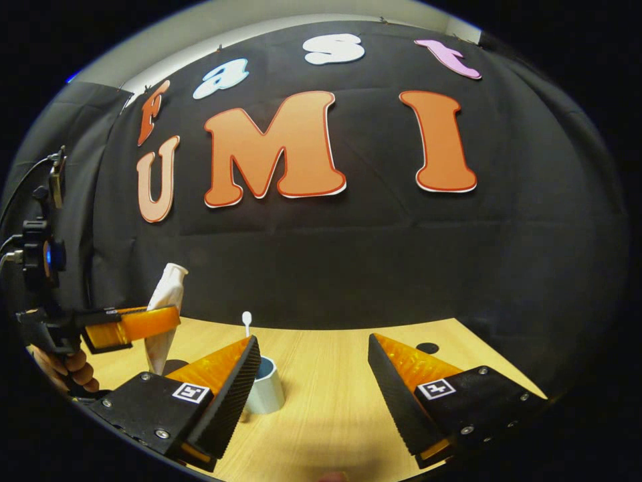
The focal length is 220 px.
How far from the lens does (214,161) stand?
49.7cm

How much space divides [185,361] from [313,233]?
45.9 centimetres

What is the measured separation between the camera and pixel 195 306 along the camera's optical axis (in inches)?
24.28

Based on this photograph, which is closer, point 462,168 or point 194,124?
point 462,168

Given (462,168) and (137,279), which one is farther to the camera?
(137,279)

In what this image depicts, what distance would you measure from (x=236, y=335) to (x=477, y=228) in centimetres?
70.1

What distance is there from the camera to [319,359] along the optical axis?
387mm

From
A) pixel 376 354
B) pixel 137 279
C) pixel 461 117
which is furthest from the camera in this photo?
pixel 137 279

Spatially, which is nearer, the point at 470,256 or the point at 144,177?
the point at 470,256

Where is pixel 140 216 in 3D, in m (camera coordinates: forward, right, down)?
(0.618, -0.717, -0.119)

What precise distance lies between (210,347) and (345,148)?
0.63 meters

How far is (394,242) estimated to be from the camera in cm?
46.3

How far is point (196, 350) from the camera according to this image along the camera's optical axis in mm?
393

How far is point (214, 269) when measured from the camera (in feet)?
1.86

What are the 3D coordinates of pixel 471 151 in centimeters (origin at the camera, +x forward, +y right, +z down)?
(37.6, 36.5, -24.6)

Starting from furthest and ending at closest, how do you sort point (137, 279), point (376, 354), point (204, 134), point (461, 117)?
point (137, 279) > point (204, 134) > point (461, 117) > point (376, 354)

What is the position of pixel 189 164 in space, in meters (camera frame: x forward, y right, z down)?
(0.518, -0.392, -0.268)

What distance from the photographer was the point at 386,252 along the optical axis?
0.47m

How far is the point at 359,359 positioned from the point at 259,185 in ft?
1.64

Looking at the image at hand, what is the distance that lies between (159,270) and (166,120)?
655 mm

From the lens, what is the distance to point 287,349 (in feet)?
1.43

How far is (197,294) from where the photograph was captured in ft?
1.98

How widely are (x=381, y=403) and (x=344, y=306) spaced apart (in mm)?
306
